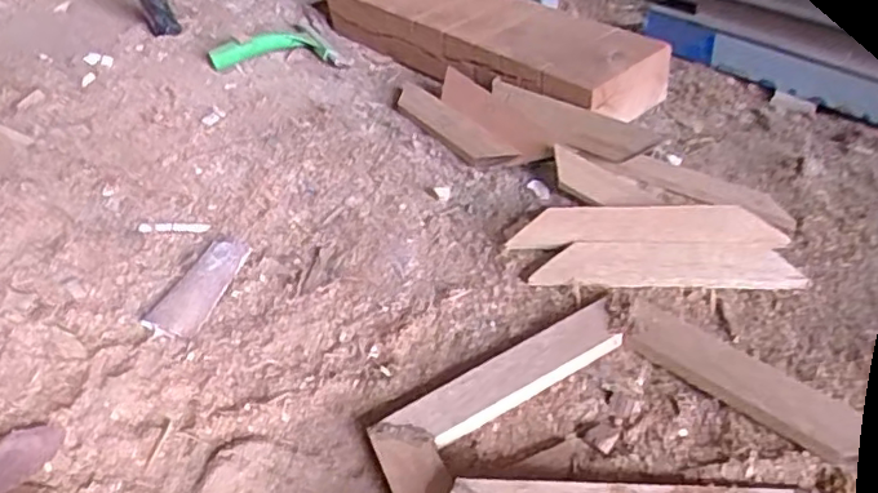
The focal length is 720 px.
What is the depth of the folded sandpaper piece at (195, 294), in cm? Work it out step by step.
Edge pixels: (242, 243), (160, 334)
True size ≈ 10.0 cm
Apparent size = √((242 − 160)² + (334 − 243)²) = 122 px
Distance = focal length × true size ÷ apparent size = 720 × 10.0 ÷ 122 = 59.0 cm
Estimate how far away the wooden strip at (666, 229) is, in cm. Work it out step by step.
Edge pixels: (510, 239), (789, 237)
True size ≈ 21.8 cm
Apparent size = √((789 − 510)² + (239 − 237)²) = 279 px
Distance = focal length × true size ÷ apparent size = 720 × 21.8 ÷ 279 = 56.3 cm
